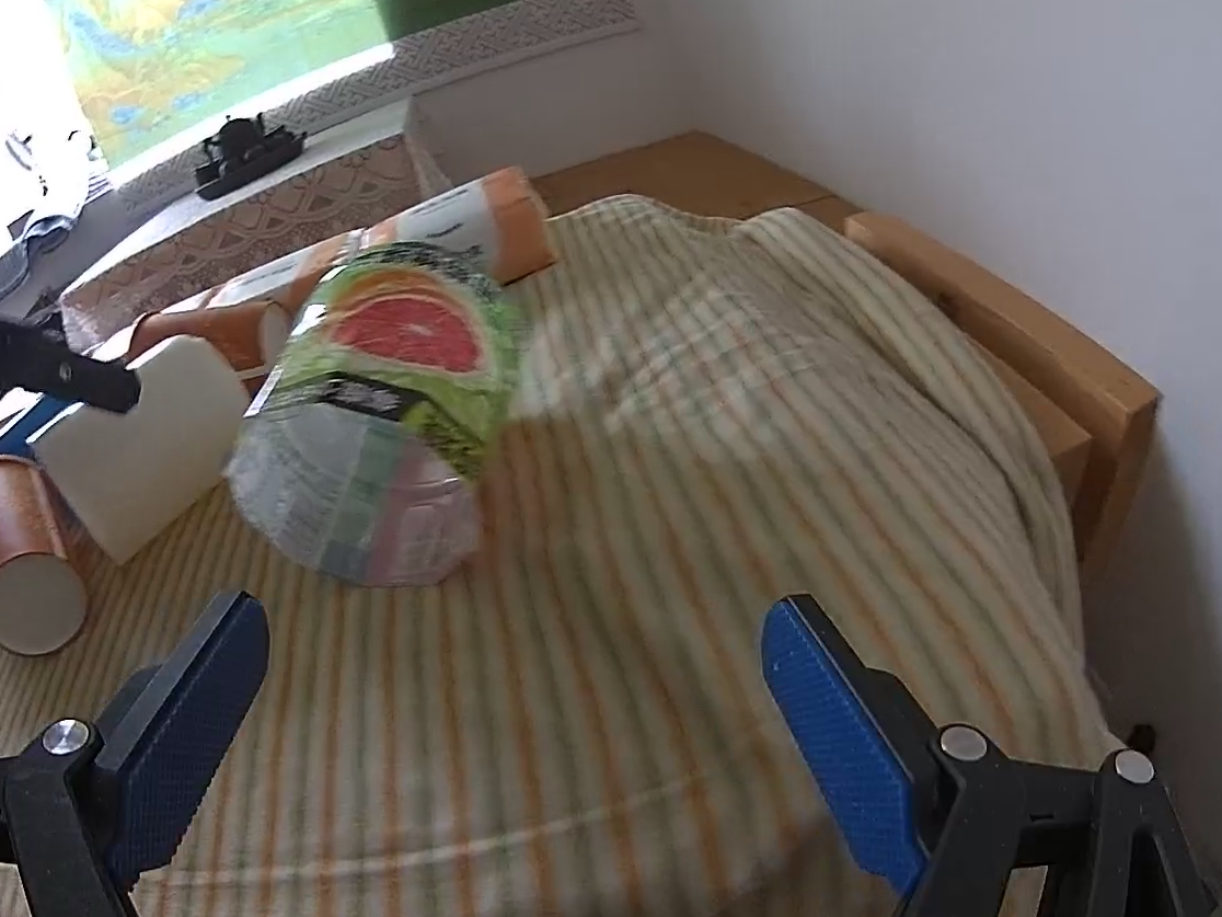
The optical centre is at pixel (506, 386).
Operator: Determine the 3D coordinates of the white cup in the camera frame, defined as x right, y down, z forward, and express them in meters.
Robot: (-0.154, 0.014, 0.267)
